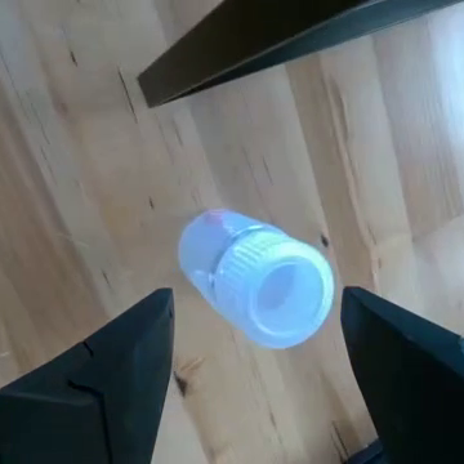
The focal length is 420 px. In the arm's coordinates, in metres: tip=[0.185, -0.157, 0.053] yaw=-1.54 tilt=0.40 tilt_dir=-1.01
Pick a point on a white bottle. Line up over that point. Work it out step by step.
White bottle: pixel (261, 275)
Where the gripper would land: (258, 298)
Offset right in the image ≈ 0.001 m
Offset up in the image ≈ 0.006 m
Image right, in the arm's axes = (cos(yaw), sin(yaw)) = (cos(-1.54), sin(-1.54)) = (0.031, -1.000)
Image up, in the arm's axes = (-sin(yaw), cos(yaw)) = (1.000, 0.031)
Move = offset right * image right + offset up * image up = 0.001 * (0.031, -1.000) + 0.006 * (1.000, 0.031) = (0.006, -0.001) m
Goal = tip + move = (0.185, -0.157) + (0.006, -0.001) = (0.191, -0.158) m
Length of the move = sqrt(0.006^2 + (-0.001)^2) = 0.006 m
Lined up before the move (within 0.02 m)? 0.006 < 0.02, so yes
